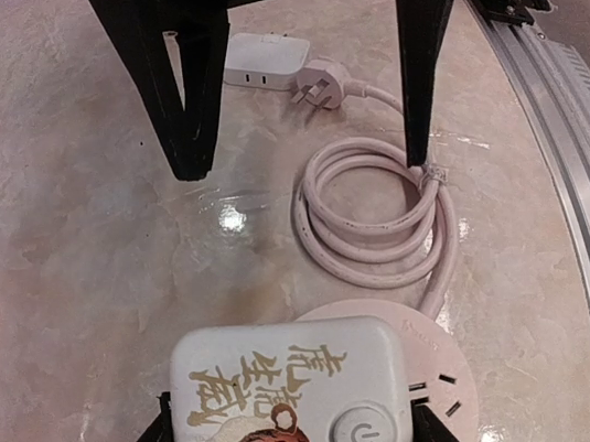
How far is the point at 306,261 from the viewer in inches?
8.26

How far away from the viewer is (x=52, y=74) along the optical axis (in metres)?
0.308

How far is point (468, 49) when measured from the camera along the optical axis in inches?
12.67

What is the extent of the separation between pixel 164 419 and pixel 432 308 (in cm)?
15.3

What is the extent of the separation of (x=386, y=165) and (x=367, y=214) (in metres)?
0.039

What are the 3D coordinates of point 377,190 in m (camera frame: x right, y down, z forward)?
(0.050, -0.019, 0.232)

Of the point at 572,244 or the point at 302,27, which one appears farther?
the point at 302,27

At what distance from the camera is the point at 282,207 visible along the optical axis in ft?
0.744

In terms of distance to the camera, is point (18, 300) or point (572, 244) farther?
point (572, 244)

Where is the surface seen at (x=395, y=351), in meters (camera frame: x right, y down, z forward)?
(0.023, 0.030, 0.084)

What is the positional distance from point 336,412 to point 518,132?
0.273 meters

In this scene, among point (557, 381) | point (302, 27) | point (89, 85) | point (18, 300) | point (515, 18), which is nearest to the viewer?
point (557, 381)

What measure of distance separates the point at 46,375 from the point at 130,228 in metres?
0.100

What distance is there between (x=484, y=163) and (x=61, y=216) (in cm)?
28.7

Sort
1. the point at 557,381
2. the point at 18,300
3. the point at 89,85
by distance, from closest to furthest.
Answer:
the point at 557,381, the point at 18,300, the point at 89,85

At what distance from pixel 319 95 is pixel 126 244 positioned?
0.161 meters

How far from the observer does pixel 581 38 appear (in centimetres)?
36.0

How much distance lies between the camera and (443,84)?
0.291m

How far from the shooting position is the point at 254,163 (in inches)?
9.60

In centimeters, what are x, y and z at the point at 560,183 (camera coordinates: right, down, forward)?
(19.5, -2.9, 24.0)

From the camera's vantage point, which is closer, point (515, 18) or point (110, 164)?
point (110, 164)

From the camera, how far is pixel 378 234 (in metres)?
0.208

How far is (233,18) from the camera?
34.1 cm
